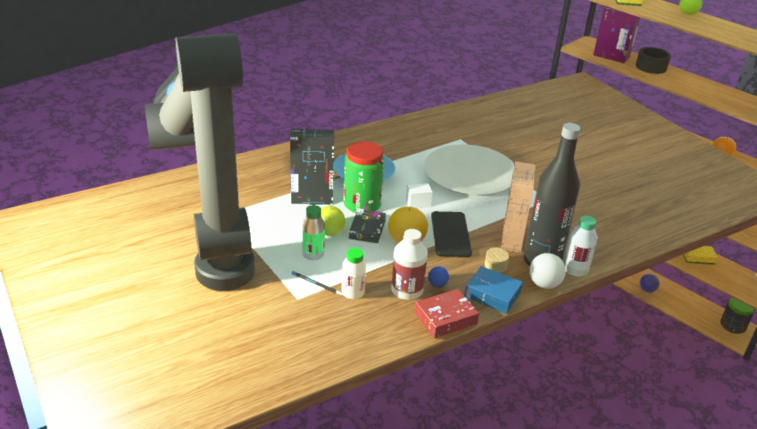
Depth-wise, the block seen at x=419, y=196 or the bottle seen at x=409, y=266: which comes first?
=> the bottle
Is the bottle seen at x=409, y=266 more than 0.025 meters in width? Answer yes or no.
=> yes
